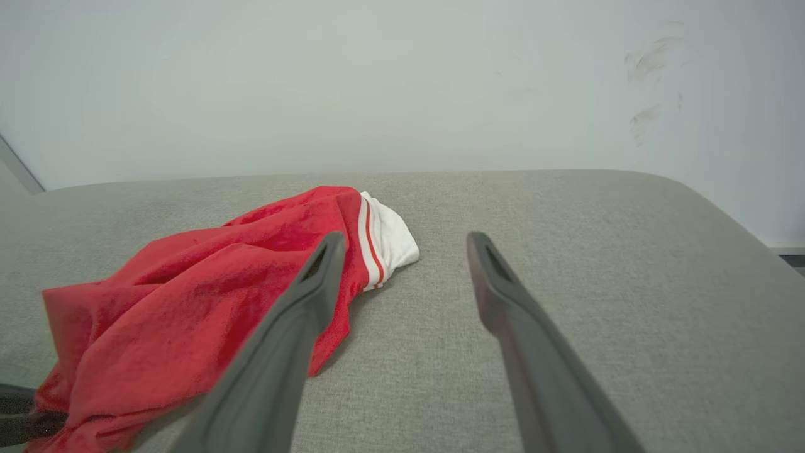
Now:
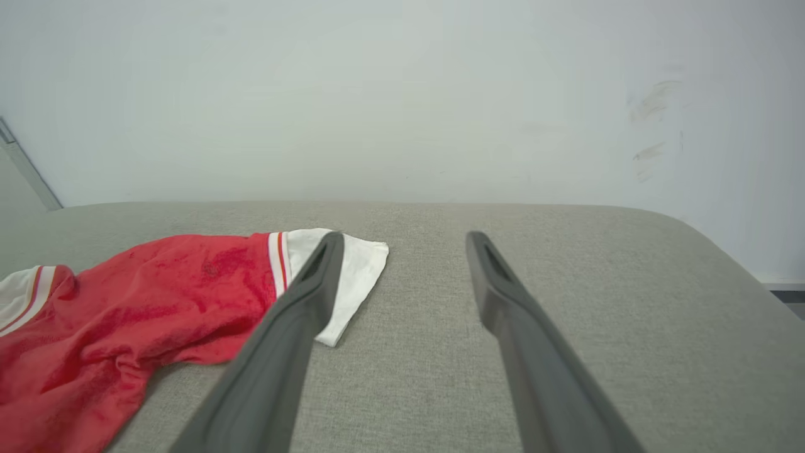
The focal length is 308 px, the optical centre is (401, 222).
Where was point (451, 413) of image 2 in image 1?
[442, 374]
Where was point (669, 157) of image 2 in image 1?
[667, 119]
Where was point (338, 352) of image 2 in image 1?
hidden
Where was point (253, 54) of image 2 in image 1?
[230, 20]
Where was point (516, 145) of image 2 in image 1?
[509, 110]
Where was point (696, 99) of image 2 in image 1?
[695, 57]
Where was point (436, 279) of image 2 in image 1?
[427, 244]
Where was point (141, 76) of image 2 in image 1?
[115, 50]
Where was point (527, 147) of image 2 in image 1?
[521, 112]
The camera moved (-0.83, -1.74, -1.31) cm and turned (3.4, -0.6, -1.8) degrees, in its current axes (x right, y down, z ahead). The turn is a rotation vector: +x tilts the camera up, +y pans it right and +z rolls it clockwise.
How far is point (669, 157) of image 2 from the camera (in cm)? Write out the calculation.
In image 1: (667, 119)
Lens distortion: too large to triangulate
Depth ~ 53.9 cm
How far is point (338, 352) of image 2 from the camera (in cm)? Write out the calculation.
In image 1: hidden, so can't triangulate
Depth ~ 24.2 cm
